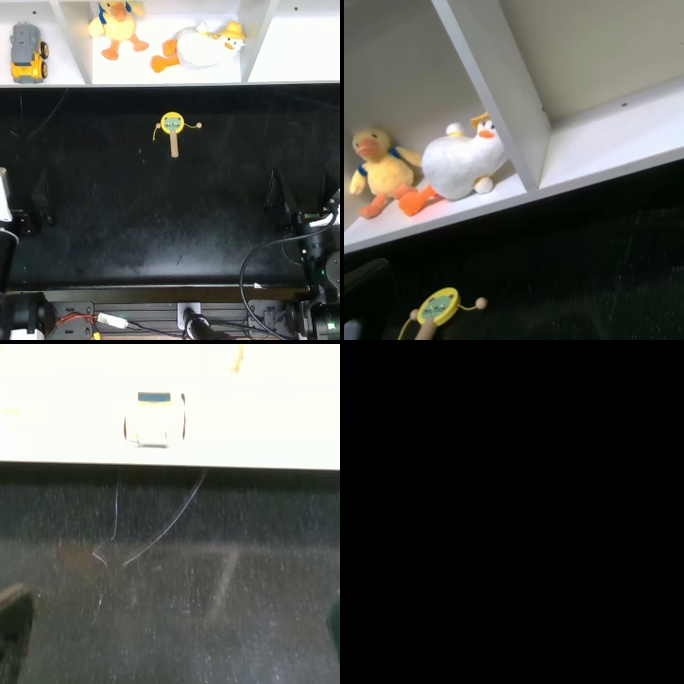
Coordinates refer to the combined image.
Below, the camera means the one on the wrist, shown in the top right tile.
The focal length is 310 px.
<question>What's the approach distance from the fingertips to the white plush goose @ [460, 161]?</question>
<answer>23.9 centimeters.</answer>
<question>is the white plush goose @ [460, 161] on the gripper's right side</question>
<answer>No.</answer>
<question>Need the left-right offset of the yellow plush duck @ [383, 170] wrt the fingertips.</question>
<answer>Left: 23.5 centimeters.</answer>
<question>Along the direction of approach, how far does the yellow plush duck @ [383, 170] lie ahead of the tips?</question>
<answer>32.2 centimeters.</answer>
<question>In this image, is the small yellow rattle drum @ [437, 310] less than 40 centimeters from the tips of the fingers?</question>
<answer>Yes.</answer>
